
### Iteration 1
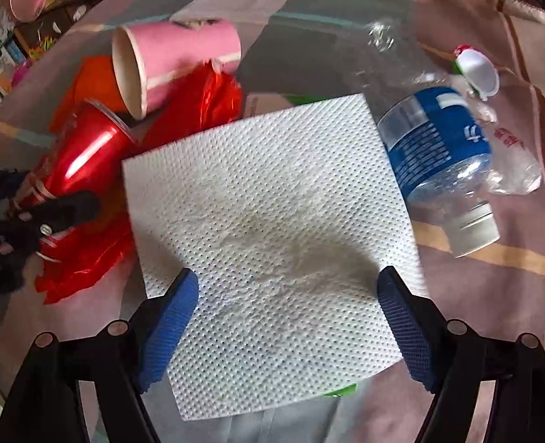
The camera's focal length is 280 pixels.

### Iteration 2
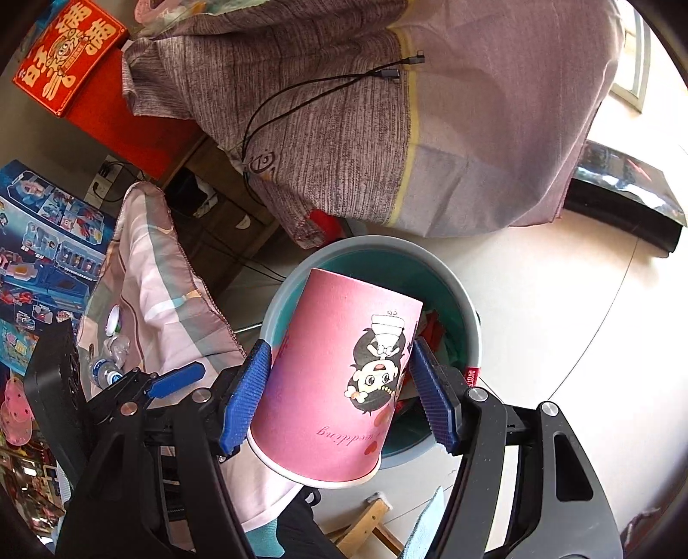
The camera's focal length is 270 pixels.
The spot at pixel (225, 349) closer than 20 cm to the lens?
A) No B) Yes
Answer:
A) No
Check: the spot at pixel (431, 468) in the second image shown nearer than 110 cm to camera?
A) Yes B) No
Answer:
A) Yes
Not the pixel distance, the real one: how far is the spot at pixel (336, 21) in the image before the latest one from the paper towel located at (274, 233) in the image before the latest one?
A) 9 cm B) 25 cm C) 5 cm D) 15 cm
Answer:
B) 25 cm
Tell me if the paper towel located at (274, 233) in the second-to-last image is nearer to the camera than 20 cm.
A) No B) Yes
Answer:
B) Yes
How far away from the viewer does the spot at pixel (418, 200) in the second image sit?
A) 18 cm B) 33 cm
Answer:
B) 33 cm
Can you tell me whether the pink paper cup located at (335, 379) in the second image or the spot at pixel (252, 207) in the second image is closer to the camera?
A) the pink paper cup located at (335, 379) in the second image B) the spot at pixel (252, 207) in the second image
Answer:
A) the pink paper cup located at (335, 379) in the second image
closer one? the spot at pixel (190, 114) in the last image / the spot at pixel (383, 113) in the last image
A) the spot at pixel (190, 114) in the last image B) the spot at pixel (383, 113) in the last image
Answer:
B) the spot at pixel (383, 113) in the last image
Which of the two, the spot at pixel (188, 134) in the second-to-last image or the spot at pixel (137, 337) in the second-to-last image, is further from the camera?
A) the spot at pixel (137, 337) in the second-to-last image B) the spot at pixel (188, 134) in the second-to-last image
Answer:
B) the spot at pixel (188, 134) in the second-to-last image
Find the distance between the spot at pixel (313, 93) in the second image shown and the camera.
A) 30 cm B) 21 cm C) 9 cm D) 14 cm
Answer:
A) 30 cm
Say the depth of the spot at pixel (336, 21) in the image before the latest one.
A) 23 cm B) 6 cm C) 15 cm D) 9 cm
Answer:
A) 23 cm
